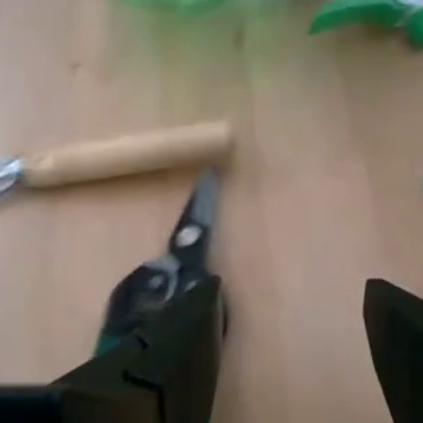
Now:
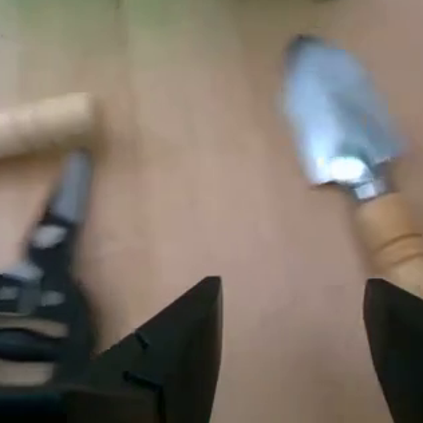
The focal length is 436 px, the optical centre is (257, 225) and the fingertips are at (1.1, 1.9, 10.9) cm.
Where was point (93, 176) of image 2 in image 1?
[220, 188]
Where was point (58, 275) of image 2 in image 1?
[196, 267]
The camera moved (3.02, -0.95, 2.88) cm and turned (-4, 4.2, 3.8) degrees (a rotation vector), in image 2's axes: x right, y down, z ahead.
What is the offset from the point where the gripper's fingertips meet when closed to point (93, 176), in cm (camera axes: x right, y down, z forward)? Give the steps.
In image 1: (220, 188)
Lens distortion: small
Corrected for the turn = (220, 188) rotated by (4, -4.2, -3.8) degrees = (184, 160)
Disparity in x = 184 − 93 = 91 px
Pixels from centre = 184 − 257 = -73 px
Depth = (focal length × move right − pixels from centre × move ahead) ÷ disparity = (436 × 3.02 − (-73) × 2.88) ÷ 91 = (1316.72 − (-210.24)) ÷ 91 = 1526.96 ÷ 91 = 16.8 cm
Right of the camera = (x − centre x) × depth ÷ focal length = (93 − 257) × 16.8 ÷ 436 = -6.3 cm
Down from the camera = (y − centre y) × depth ÷ focal length = (176 − 225) × 16.8 ÷ 436 = -1.9 cm
Offset = (right, down, depth) − fingertips = (-6.3, -1.9, 16.8) − (1.1, 1.9, 10.9) = (-7.4, -3.8, 5.9) cm
Would the fingertips close on that exact spot? no
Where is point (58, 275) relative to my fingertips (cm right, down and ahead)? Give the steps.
In image 1: (196, 267)
Lens distortion: small
Corrected for the turn = (196, 267) rotated by (4, -4.2, -3.8) degrees = (165, 242)
Disparity in x = 165 − 58 = 107 px
Pixels from centre = 165 − 257 = -92 px
Depth = (focal length × move right − pixels from centre × move ahead) ÷ disparity = (436 × 3.02 − (-92) × 2.88) ÷ 107 = (1316.72 − (-264.96)) ÷ 107 = 1581.68 ÷ 107 = 14.8 cm
Right of the camera = (x − centre x) × depth ÷ focal length = (58 − 257) × 14.8 ÷ 436 = -6.8 cm
Down from the camera = (y − centre y) × depth ÷ focal length = (275 − 225) × 14.8 ÷ 436 = 1.7 cm
Offset = (right, down, depth) − fingertips = (-6.8, 1.7, 14.8) − (1.1, 1.9, 10.9) = (-7.9, -0.2, 3.9) cm
Would the fingertips close on that exact spot? no
